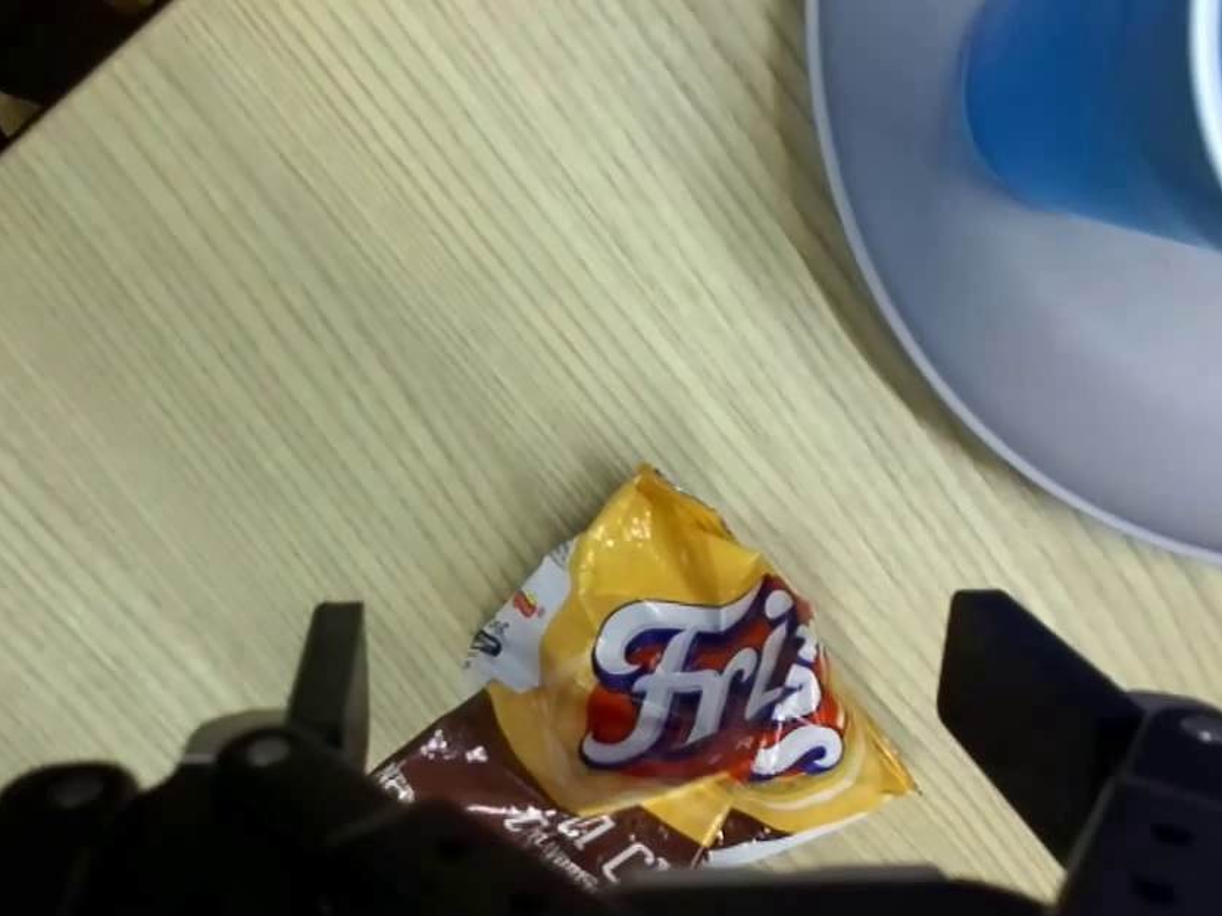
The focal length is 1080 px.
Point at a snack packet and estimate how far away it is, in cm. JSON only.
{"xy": [656, 744], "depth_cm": 23.1}
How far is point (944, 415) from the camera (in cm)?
26.0
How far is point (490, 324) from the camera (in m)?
0.256
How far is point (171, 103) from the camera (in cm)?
24.7
